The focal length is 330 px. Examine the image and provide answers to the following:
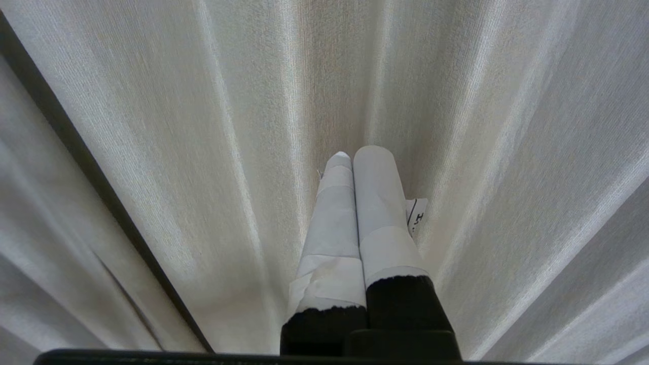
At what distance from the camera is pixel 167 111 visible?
0.389 feet

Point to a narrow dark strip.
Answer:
(91, 167)

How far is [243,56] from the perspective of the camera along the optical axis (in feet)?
0.361

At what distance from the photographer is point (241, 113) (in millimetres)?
121

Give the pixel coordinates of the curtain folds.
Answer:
(228, 126)
